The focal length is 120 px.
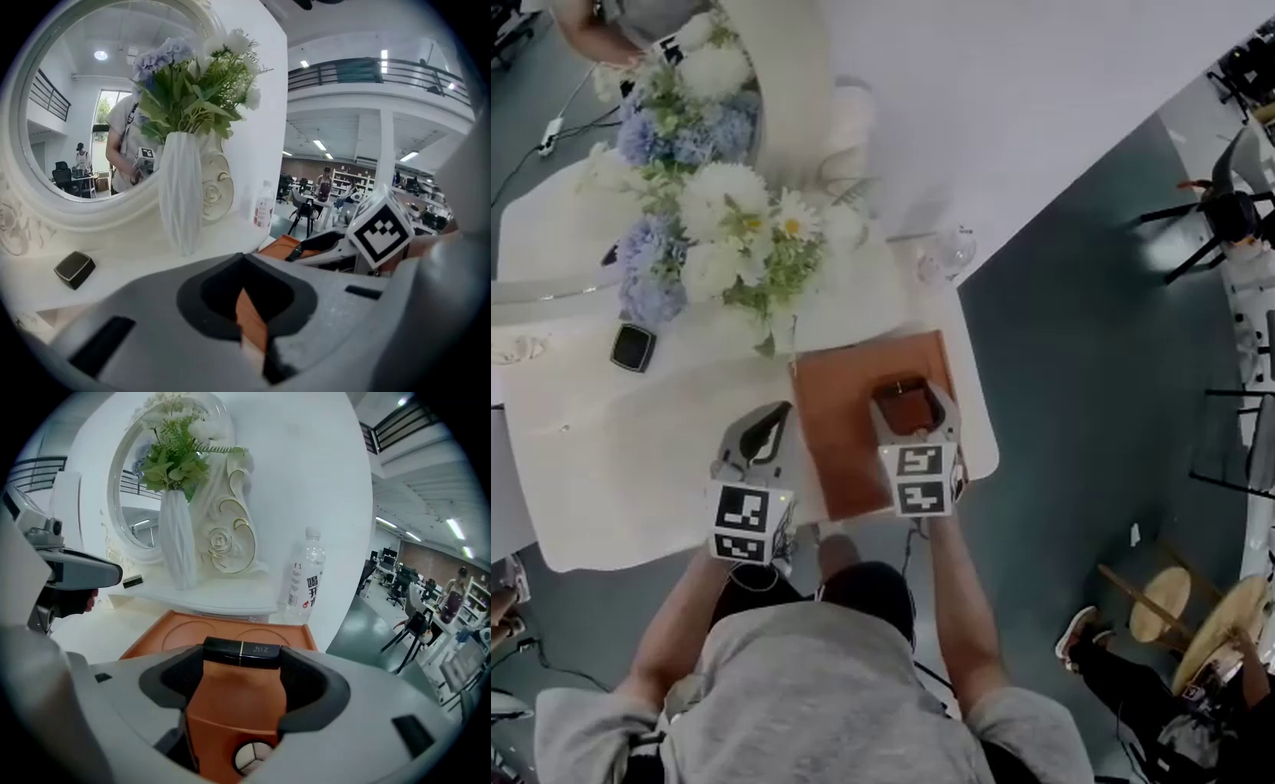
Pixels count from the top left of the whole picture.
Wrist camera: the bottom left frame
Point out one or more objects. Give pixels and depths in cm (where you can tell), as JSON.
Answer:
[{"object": "black lipstick tube", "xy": [241, 652], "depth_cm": 10.6}, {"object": "box", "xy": [229, 623], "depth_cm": 18.3}, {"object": "clear water bottle", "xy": [305, 580]}]

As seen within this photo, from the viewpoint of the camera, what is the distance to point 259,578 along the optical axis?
11.49 inches

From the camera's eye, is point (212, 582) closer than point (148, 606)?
Yes

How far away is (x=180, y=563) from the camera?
0.708ft

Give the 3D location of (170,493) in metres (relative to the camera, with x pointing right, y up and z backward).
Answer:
(-0.135, 0.183, -0.161)

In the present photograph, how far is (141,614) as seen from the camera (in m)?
0.298

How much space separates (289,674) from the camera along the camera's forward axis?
0.085 m

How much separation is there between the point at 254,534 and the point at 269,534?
6.0 cm

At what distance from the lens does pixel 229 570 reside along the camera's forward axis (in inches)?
11.53

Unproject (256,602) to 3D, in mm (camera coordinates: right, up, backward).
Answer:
(25, -22, -210)

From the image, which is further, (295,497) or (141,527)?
(141,527)

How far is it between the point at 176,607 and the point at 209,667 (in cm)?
14.9

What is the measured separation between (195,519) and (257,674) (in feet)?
1.063

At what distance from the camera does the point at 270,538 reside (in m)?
0.286

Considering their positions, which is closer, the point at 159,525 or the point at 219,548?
the point at 159,525

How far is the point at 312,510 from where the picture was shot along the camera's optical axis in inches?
9.22

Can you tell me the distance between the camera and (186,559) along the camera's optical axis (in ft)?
0.728

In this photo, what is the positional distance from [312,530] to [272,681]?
0.248 metres
